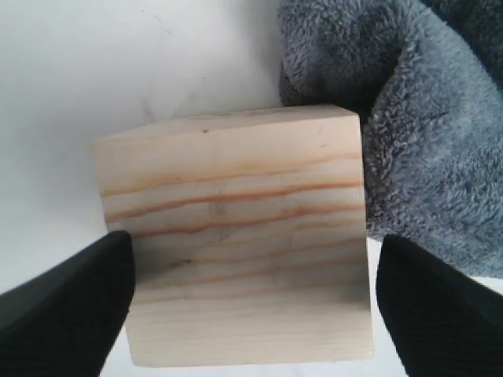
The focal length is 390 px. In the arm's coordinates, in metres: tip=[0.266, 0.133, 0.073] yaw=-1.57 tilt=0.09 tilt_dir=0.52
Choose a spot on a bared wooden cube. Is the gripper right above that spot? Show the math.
Bared wooden cube: at (240, 206)
Going straight down, the gripper lands at: (255, 281)
Error right in the picture ≈ -0.005 m
Error up in the picture ≈ 0.025 m
Picture right, in the arm's axes = (cos(yaw), sin(yaw)) = (cos(-1.57), sin(-1.57)) = (0.001, -1.000)
Picture up, in the arm's axes = (-sin(yaw), cos(yaw)) = (1.000, 0.001)
Move = error right · picture right + error up · picture up = -0.005 · (0.001, -1.000) + 0.025 · (1.000, 0.001) = (0.025, 0.005) m
Target = tip + move = (0.266, 0.133) + (0.025, 0.005) = (0.291, 0.138) m
Length of the move = √(0.025² + 0.005²) = 0.025 m
Lined up (within 0.02 m)? 0.025 ≥ 0.02, so no
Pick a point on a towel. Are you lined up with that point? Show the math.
Towel: at (414, 66)
Going straight down, the gripper lands at: (255, 281)
Error right in the picture ≈ 0.044 m
Error up in the picture ≈ 0.065 m
Picture right, in the arm's axes = (cos(yaw), sin(yaw)) = (cos(-1.57), sin(-1.57)) = (0.001, -1.000)
Picture up, in the arm's axes = (-sin(yaw), cos(yaw)) = (1.000, 0.001)
Move = error right · picture right + error up · picture up = 0.044 · (0.001, -1.000) + 0.065 · (1.000, 0.001) = (0.065, -0.044) m
Target = tip + move = (0.266, 0.133) + (0.065, -0.044) = (0.331, 0.089) m
Length of the move = √(0.065² + (-0.044)²) = 0.078 m
Lined up (within 0.02 m)? 0.078 ≥ 0.02, so no
